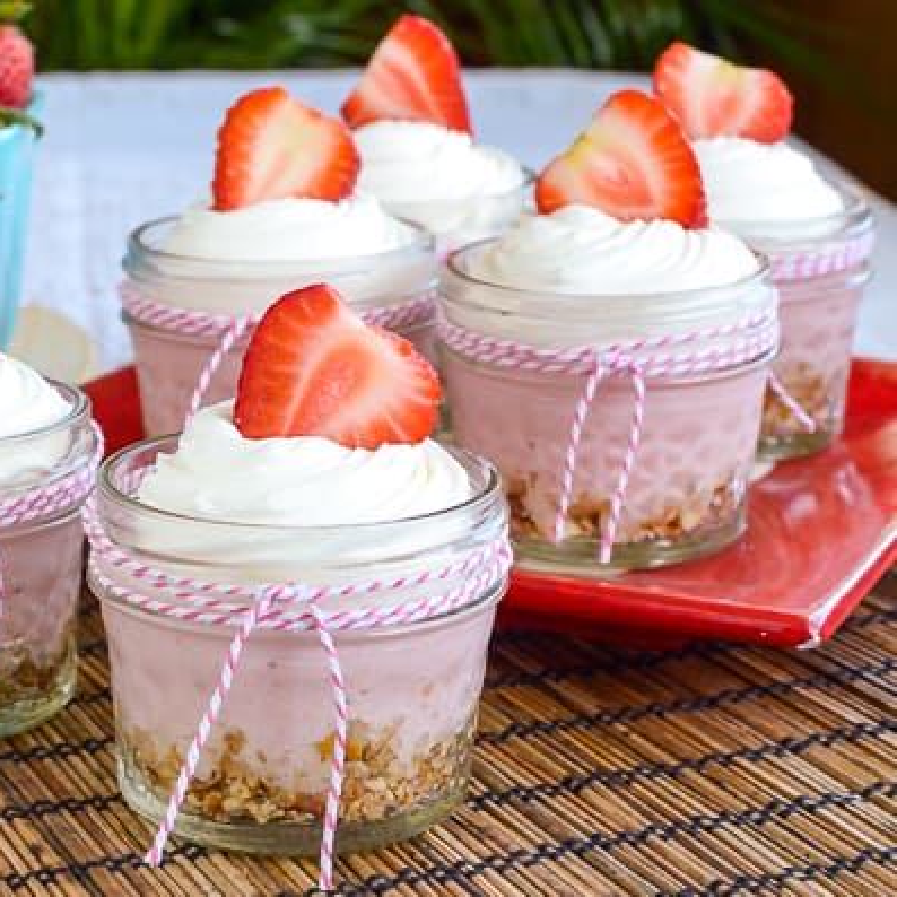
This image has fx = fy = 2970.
the dessert in jar at x=299, y=597_width (inches): 2.8
the whipped cream swirl at x=604, y=281 end-to-end length (inches): 2.6
camera range to the sliced strawberry at x=333, y=376 (inches): 21.0
the dessert in jar at x=299, y=597 observed depth (inches): 20.2
the whipped cream swirl at x=604, y=281 distance from lens (inches): 24.1
